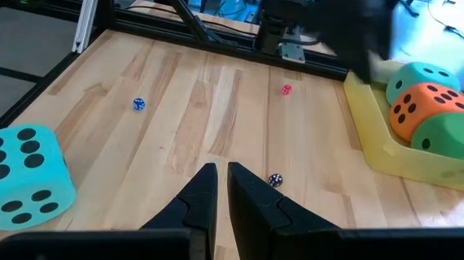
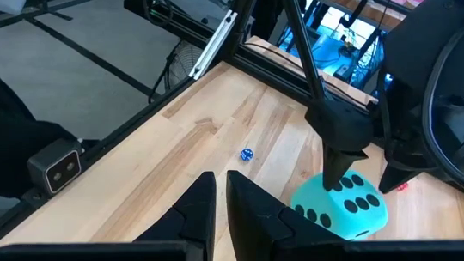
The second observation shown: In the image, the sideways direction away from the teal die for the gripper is left.
